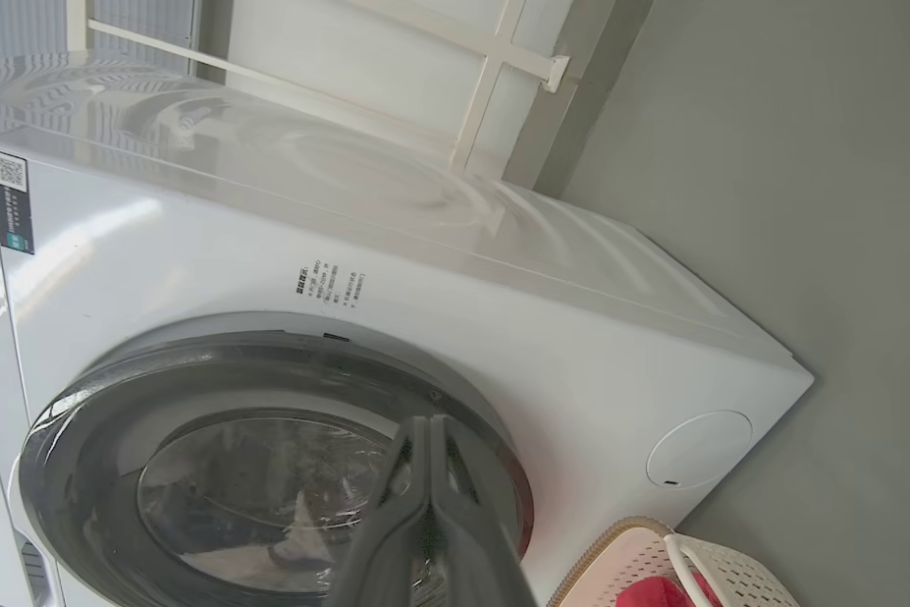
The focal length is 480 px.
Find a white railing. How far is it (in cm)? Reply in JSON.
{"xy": [491, 45], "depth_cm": 92.0}
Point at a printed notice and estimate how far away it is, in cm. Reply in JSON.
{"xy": [330, 283], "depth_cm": 33.4}
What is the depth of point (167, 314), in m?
0.341
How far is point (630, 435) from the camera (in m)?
0.435
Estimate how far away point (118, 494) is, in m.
0.423
